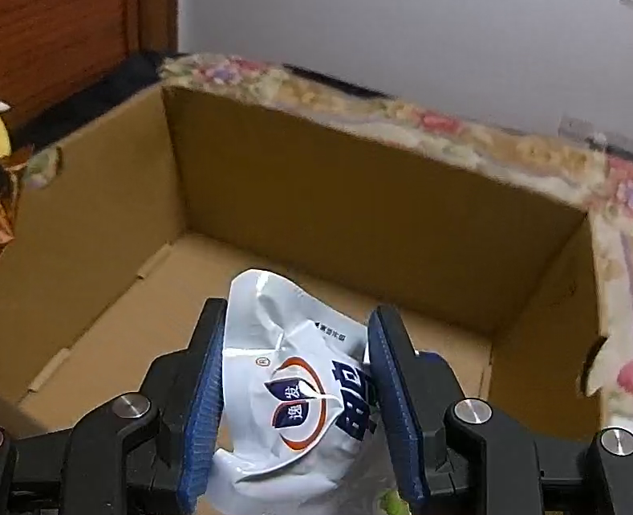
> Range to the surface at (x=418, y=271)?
From the viewpoint of this photo, the surface at (x=418, y=271) is 334 mm away.
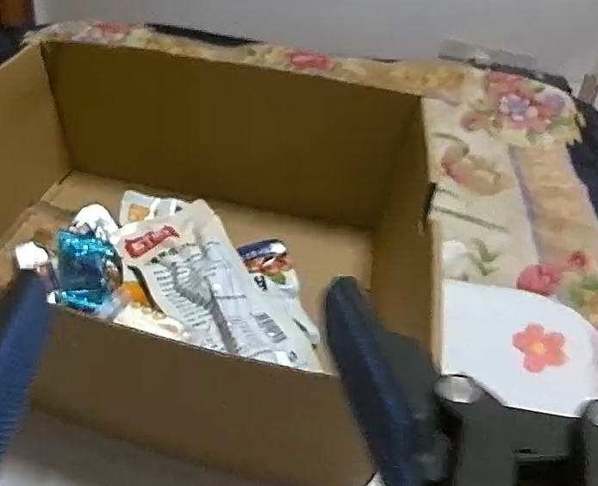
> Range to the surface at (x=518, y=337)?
From the viewpoint of this photo, the surface at (x=518, y=337) is 359 mm away.
